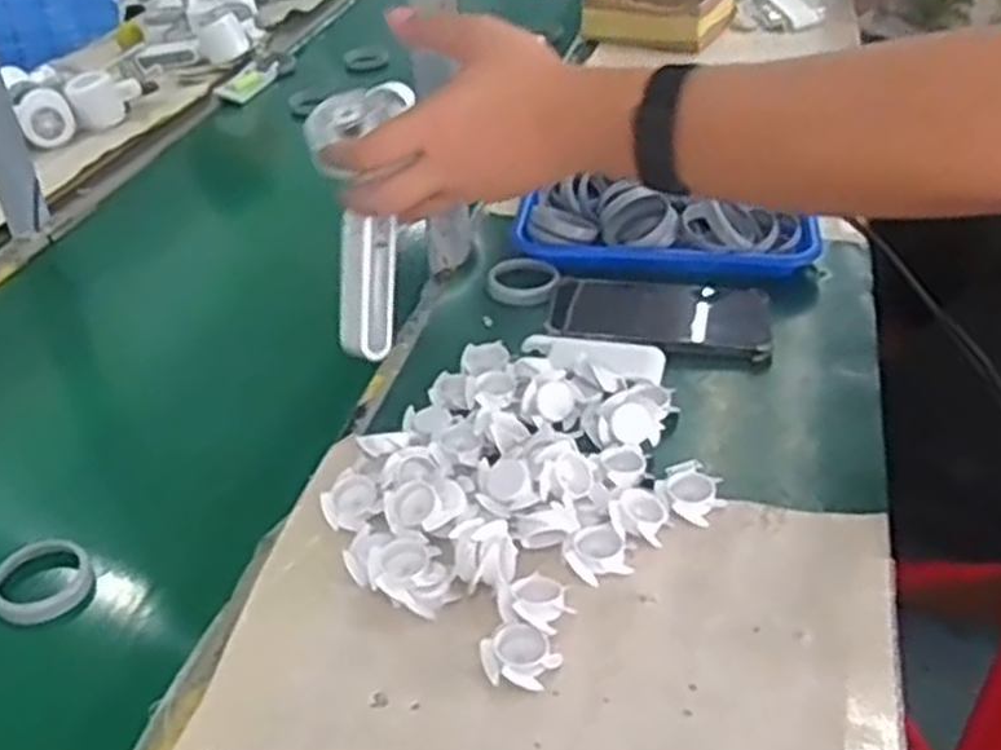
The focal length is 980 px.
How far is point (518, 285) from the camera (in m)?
0.794
